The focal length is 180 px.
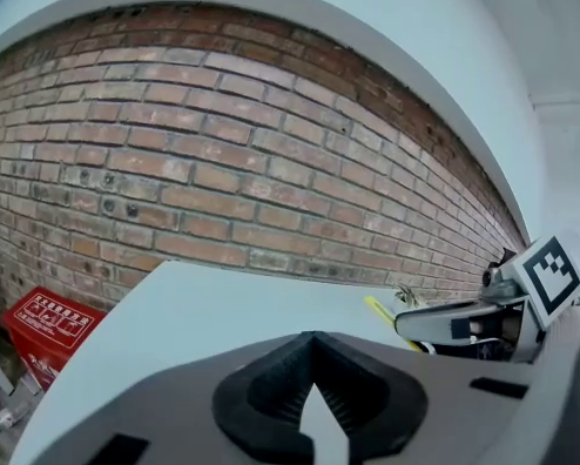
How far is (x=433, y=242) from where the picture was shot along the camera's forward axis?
0.598 m

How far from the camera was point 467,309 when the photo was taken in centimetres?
10.3

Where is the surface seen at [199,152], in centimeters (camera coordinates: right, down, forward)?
(-21.2, -18.6, 37.5)

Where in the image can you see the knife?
(380, 311)

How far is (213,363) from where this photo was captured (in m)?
0.065

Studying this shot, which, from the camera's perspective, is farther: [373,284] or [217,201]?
[373,284]

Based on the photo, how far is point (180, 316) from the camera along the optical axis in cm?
23.8

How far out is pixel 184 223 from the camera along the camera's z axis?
15.65 inches

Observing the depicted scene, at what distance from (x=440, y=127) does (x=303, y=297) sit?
809 mm

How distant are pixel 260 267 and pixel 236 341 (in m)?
0.241

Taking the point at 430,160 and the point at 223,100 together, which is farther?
the point at 430,160

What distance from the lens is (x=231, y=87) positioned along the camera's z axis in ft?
1.170

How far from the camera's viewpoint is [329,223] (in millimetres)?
478

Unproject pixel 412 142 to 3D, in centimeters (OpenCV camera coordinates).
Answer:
(41.1, -31.5, 48.7)

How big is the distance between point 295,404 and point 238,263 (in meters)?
0.393

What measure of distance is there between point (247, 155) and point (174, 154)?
17.2 cm

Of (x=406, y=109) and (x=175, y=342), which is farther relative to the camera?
(x=406, y=109)

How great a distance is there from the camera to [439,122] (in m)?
0.494
